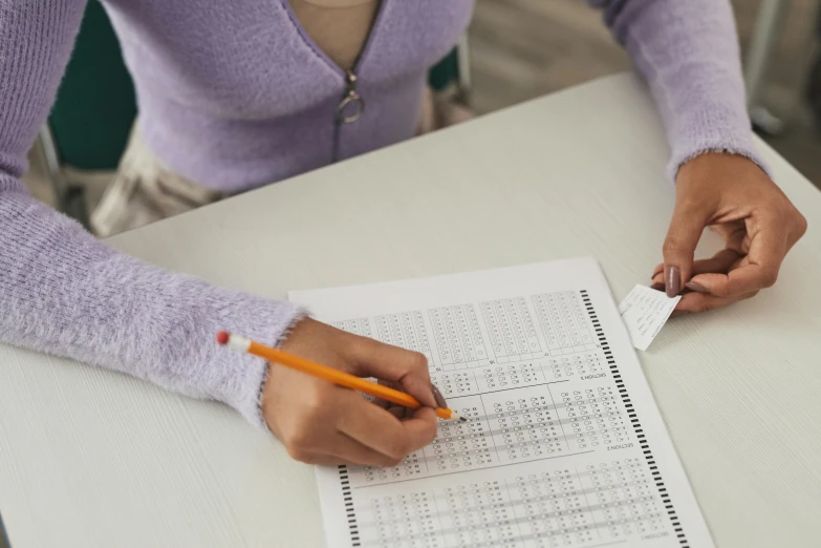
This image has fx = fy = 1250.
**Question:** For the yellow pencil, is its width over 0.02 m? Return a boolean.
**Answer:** false

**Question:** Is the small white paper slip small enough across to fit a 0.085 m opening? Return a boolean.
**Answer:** true

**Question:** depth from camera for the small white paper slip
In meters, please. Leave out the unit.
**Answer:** 0.928

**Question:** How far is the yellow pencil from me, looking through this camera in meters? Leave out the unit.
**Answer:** 0.806

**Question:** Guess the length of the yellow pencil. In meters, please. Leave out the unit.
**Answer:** 0.169

